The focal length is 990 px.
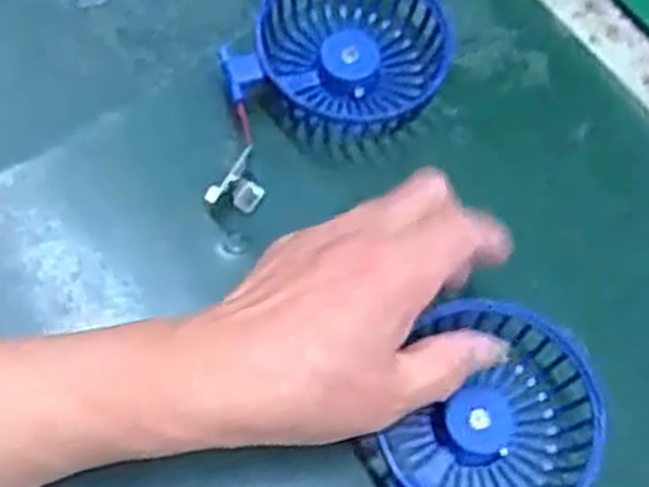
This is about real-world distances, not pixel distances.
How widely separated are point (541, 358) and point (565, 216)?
0.078 meters

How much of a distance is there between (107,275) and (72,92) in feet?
0.320

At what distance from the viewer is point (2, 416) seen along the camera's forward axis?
330mm

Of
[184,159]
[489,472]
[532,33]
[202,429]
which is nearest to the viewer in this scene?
[202,429]

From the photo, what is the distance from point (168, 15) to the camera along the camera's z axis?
482 millimetres

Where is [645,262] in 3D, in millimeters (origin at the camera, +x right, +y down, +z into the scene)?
(143, 8, 452)

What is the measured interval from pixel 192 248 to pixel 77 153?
0.246ft

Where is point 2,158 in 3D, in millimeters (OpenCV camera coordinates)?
(-151, -40, 455)

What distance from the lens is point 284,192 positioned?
45.2 cm

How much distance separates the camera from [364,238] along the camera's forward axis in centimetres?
36.1

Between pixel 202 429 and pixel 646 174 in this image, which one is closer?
pixel 202 429

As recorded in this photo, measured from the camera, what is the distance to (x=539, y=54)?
0.497 meters

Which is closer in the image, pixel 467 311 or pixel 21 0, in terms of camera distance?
pixel 467 311

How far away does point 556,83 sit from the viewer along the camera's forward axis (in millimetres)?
491

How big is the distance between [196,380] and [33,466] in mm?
67

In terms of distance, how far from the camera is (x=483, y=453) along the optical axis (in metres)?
0.404

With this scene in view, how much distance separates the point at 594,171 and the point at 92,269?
0.775 feet

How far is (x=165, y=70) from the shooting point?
1.544ft

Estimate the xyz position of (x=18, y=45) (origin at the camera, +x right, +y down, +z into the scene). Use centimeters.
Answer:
(-15.1, -9.8, 47.7)

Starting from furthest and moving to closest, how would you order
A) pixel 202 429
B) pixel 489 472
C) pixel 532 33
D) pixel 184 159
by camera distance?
pixel 532 33 → pixel 184 159 → pixel 489 472 → pixel 202 429

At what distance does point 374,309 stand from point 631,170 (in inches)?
7.44

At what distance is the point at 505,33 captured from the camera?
1.630 feet
